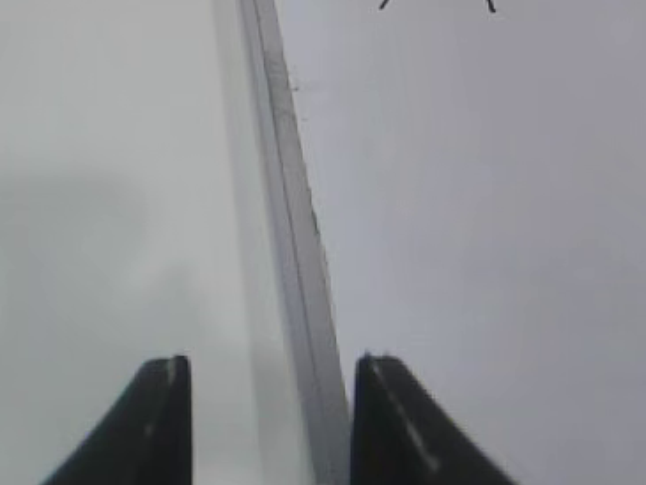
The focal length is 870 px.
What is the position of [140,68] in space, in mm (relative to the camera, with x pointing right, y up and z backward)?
(-94, 90, -438)

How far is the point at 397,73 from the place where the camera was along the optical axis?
0.437m

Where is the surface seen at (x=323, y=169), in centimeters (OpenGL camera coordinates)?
(0.0, 3.4, -40.0)

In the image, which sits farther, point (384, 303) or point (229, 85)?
point (229, 85)

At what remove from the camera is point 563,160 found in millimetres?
408

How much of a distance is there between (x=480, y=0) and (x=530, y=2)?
0.026m

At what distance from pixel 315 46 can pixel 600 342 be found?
20.0cm

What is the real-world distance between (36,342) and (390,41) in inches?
9.15

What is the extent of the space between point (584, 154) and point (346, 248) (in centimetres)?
12.3

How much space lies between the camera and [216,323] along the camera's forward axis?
35.5cm

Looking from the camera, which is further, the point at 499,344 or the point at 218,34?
the point at 218,34

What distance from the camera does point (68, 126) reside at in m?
0.414

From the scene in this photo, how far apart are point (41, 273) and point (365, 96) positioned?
6.93 inches

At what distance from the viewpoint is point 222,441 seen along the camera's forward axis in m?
0.327

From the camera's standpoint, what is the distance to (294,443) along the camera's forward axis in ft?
1.076

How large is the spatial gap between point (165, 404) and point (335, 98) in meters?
0.339

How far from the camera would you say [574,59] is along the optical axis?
0.446m

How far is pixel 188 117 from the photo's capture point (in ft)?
1.375

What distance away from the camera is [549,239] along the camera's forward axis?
382 millimetres

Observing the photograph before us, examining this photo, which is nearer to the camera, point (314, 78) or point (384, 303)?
point (384, 303)

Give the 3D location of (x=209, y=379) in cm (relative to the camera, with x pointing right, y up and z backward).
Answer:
(-4.4, -5.3, -34.1)
